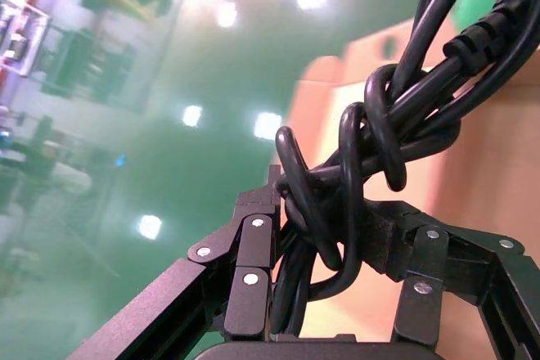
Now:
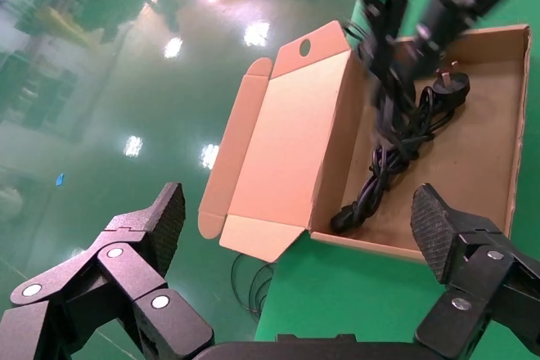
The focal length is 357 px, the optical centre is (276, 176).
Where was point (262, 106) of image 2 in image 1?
[323, 127]
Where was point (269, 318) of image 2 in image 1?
out of view
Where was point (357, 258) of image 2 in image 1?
out of view
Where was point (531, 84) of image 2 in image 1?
out of view
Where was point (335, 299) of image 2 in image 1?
out of view
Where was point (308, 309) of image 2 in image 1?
out of view
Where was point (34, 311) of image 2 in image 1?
on the gripper
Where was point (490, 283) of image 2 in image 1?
on the gripper
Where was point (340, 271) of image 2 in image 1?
out of view
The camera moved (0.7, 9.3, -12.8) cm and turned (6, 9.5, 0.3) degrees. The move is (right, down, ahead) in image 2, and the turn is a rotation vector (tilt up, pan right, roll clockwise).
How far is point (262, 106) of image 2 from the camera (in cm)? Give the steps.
In image 1: (323, 127)
Lens distortion: small
With the camera's turn undone = (323, 127) rotated by (-6, -9.5, -0.3) degrees = (263, 165)
Shift in y = 165 - 106 = 59 px
Pixels from centre = 165 - 176 = -11 px
Depth = (focal length * move down - pixels from centre * move ahead) / shift = (357 * 9.3 - (-11) * (-12.8)) / 59 = (3320.1 - 140.8) / 59 = 3179.3 / 59 = 53.9 cm
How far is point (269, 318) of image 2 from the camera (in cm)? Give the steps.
In image 1: out of view, so can't triangulate
Depth by eye ≈ 42.9 cm
